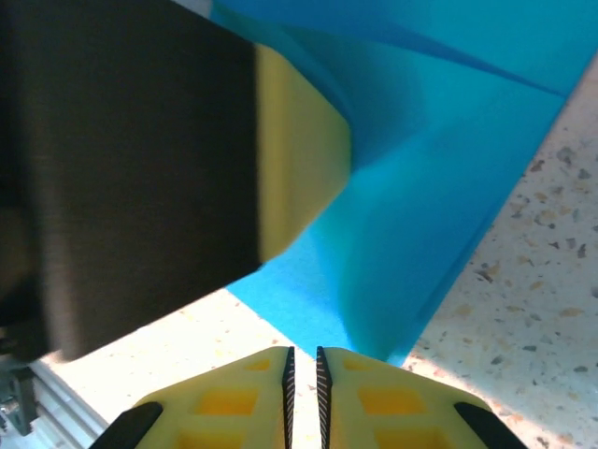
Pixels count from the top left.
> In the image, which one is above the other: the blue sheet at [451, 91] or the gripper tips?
the blue sheet at [451, 91]
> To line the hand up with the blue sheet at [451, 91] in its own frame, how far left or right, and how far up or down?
3.2 centimeters to the right, then 6.4 centimeters up
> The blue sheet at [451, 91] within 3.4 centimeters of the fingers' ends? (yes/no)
no
